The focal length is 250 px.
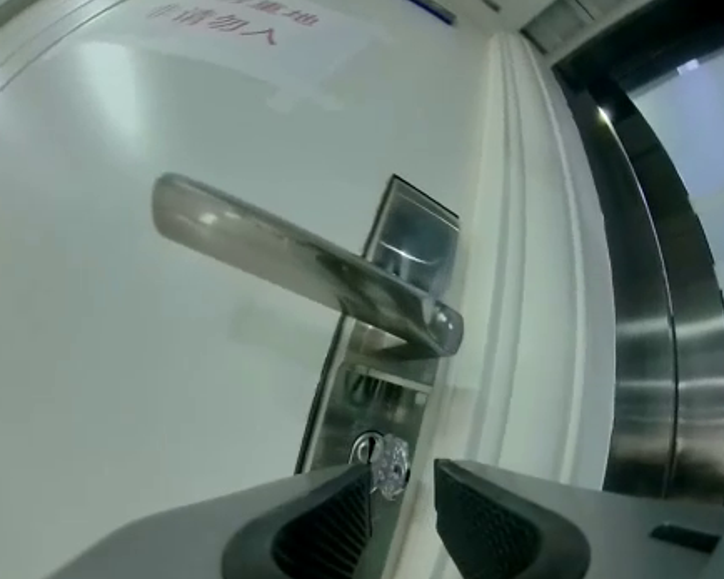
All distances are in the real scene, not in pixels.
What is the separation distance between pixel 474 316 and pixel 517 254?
69 mm

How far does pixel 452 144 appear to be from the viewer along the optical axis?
0.249 meters

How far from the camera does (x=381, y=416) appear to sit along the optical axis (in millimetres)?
134

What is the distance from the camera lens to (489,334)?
0.153m

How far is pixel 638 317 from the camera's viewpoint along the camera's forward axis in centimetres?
23.9

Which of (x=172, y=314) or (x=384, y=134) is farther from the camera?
(x=384, y=134)

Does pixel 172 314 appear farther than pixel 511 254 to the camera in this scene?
No

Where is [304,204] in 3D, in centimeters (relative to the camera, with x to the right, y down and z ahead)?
(-3.8, -5.6, 16.7)

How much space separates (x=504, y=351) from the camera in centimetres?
15.0

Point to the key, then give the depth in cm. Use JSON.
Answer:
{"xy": [391, 464], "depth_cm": 12.6}

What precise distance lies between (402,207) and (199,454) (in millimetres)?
204

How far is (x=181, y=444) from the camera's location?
0.333 feet

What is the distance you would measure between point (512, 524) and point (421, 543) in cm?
10.8

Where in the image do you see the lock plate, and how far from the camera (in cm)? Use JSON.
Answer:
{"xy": [414, 224], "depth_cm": 19.0}

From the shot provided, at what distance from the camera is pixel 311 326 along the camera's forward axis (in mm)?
144

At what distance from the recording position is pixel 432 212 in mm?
202

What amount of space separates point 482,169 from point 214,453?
1.070ft

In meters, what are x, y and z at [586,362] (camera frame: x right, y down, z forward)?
(0.183, 0.053, 0.152)

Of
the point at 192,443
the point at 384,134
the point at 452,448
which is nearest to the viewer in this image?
the point at 192,443

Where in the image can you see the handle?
(269,252)
